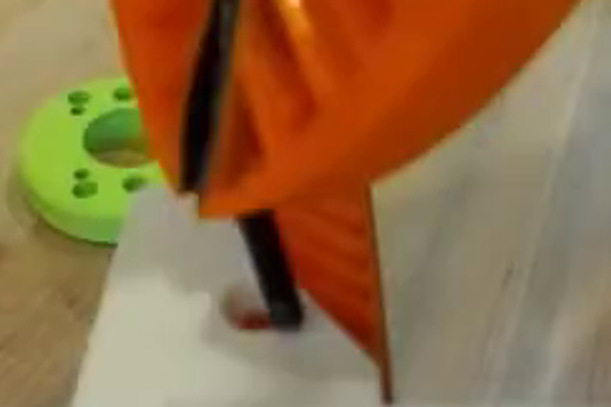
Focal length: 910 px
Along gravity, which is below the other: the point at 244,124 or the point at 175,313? The point at 175,313.
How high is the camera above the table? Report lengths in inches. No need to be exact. 11 in.
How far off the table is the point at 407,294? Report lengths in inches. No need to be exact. 0 in.
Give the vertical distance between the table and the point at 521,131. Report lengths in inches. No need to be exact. 0 in.
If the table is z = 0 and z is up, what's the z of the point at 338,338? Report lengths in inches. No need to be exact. 7 in.
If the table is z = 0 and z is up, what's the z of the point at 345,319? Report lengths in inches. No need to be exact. 7 in.
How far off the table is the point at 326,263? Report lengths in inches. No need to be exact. 7 in.
